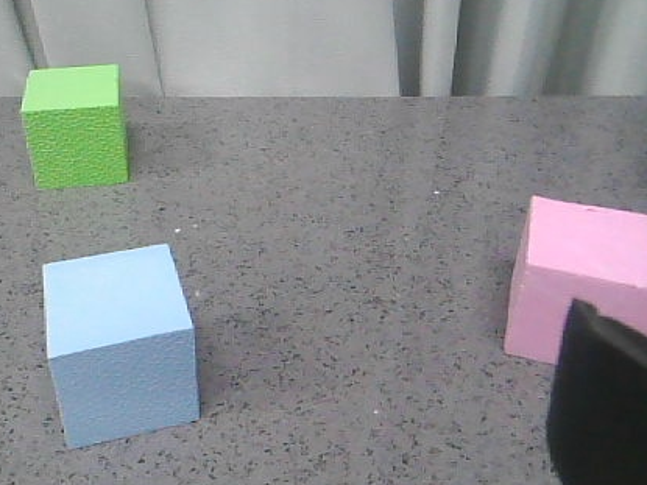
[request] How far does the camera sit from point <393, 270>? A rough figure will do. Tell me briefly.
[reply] The camera's distance to point <393, 270> comes out to 18 inches.
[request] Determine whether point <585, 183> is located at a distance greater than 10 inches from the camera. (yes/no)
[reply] yes
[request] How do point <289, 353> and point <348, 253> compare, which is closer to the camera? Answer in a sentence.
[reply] Between point <289, 353> and point <348, 253>, the one closer to the camera is point <289, 353>.
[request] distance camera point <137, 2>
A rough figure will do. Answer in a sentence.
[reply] From where the picture was taken, point <137, 2> is about 22 inches away.
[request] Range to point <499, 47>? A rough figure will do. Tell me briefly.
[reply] The camera is separated from point <499, 47> by 25 inches.
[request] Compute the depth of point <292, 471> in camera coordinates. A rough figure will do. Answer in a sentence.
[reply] Relative to the camera, point <292, 471> sits at a depth of 13 inches.
